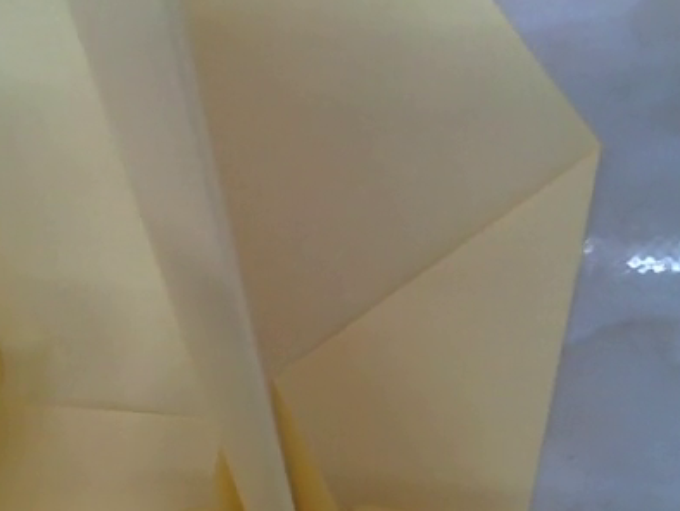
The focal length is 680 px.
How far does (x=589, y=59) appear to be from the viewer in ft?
0.29

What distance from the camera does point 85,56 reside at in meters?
0.10

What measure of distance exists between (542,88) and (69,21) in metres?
0.07

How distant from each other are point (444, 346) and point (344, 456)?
2.0cm

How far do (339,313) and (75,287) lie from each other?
3.9 cm

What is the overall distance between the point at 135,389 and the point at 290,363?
0.02 meters

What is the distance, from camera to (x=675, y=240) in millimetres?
87

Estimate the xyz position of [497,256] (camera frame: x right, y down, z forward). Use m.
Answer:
(0.020, 0.000, 0.089)

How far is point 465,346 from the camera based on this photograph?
90 mm

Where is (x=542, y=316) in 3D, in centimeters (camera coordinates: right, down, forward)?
(2.6, 0.8, 8.9)

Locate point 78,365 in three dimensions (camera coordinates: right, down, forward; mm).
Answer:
(-39, 16, 98)

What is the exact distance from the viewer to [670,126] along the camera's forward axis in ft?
0.28

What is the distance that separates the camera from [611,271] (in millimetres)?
88

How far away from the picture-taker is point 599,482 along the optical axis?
0.292ft

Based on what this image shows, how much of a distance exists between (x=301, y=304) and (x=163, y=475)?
0.108ft

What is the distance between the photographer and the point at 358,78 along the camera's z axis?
0.09m

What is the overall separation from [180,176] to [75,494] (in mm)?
51

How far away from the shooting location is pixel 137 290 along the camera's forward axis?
0.10 metres
